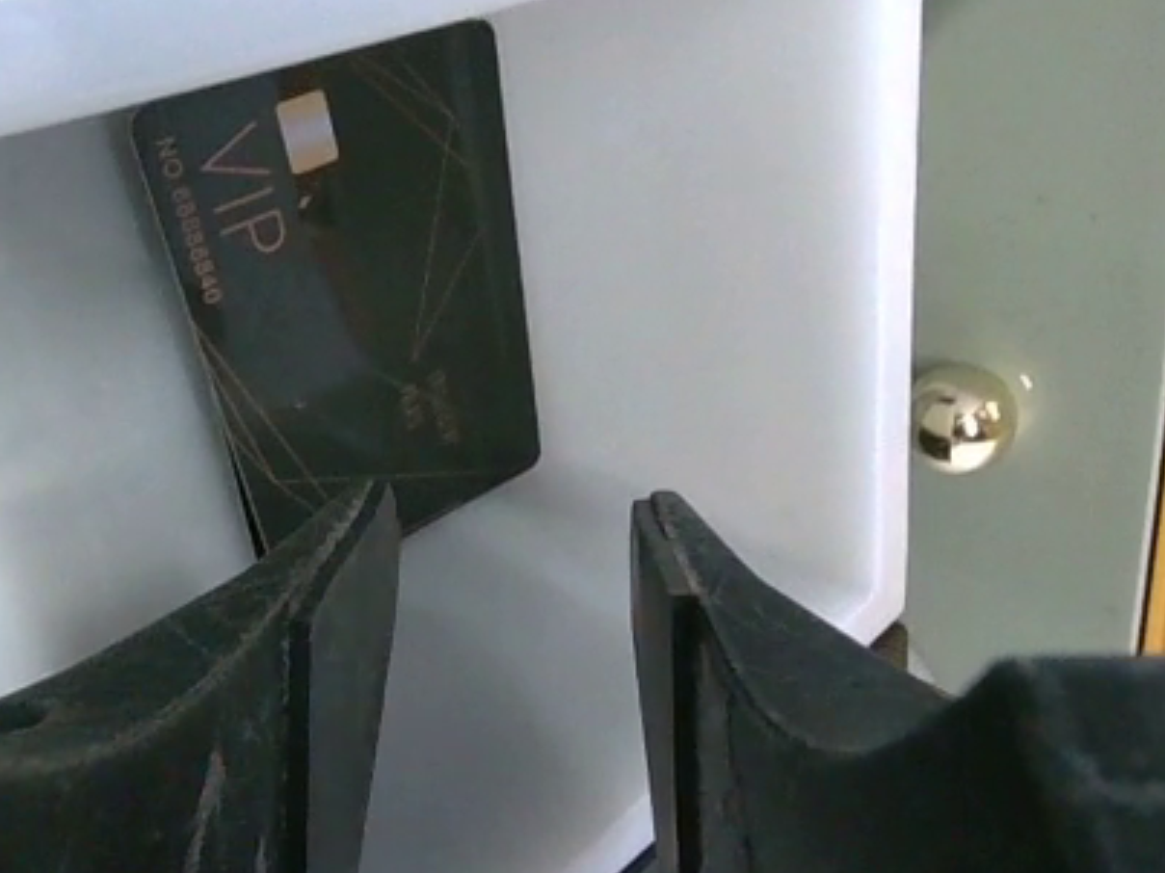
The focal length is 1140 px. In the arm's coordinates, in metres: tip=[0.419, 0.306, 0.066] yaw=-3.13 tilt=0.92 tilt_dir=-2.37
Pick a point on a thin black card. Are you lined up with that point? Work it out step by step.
Thin black card: pixel (333, 203)
Where the gripper would land if it went straight down: (313, 401)
Error right in the picture ≈ 0.004 m
Error up in the picture ≈ 0.032 m
Picture right, in the arm's axes = (cos(yaw), sin(yaw)) = (cos(-3.13), sin(-3.13)) = (-1.000, -0.012)
Picture up, in the arm's axes = (-sin(yaw), cos(yaw)) = (0.012, -1.000)
Move = error right × picture right + error up × picture up = 0.004 × (-1.000, -0.012) + 0.032 × (0.012, -1.000) = (-0.004, -0.032) m
Goal = tip + move = (0.419, 0.306) + (-0.004, -0.032) = (0.415, 0.274) m
Length of the move = √((-0.004)² + (-0.032)²) = 0.032 m
Lined up (within 0.02 m)? 0.032 ≥ 0.02, so no
